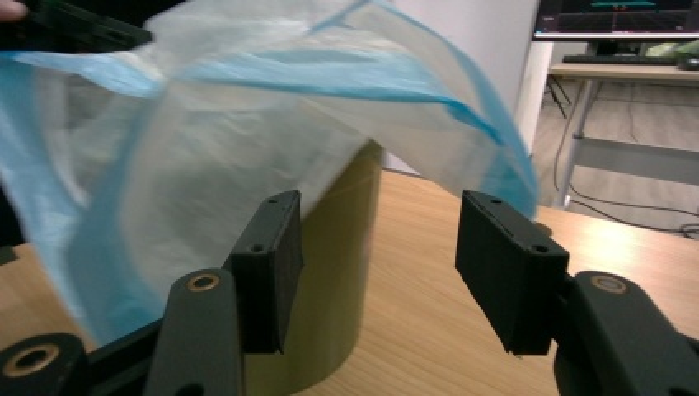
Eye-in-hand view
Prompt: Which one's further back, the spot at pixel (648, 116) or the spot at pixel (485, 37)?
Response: the spot at pixel (648, 116)

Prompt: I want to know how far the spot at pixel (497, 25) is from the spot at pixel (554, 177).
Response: about 105 centimeters

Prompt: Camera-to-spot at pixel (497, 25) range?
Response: about 161 centimeters

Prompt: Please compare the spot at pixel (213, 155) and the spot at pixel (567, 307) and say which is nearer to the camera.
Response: the spot at pixel (567, 307)

